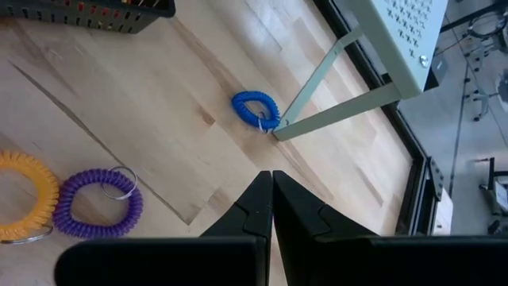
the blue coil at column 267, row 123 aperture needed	5.3 cm
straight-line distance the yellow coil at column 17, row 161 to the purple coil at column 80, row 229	5.6 cm
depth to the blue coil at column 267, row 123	27.9 cm
